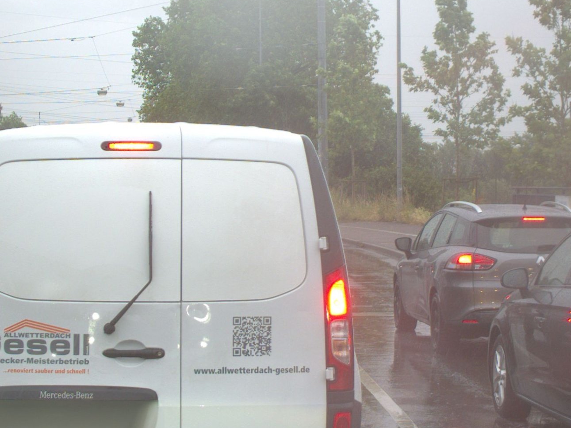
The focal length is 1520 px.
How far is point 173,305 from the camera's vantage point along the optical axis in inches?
226

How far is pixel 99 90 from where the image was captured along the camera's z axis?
5757 mm

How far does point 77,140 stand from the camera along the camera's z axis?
5.86 meters

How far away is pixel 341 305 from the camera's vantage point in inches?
259

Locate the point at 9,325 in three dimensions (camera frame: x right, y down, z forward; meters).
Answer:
(-1.05, 0.42, 5.74)

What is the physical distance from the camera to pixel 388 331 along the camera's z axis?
5.87 m

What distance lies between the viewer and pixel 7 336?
5.76m

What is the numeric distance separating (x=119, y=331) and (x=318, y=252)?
0.82 m

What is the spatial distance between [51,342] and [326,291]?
42.1 inches

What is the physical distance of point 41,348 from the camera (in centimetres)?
574

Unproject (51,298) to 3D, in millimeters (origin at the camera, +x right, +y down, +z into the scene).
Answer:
(-888, 320, 5739)

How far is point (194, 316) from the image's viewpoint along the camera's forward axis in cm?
576

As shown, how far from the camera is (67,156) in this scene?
19.0 feet

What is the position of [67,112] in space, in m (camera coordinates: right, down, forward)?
(-0.83, -0.39, 5.77)

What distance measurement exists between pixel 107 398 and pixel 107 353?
169 mm

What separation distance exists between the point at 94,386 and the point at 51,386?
172 mm

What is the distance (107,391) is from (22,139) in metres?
1.02

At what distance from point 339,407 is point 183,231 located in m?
0.90
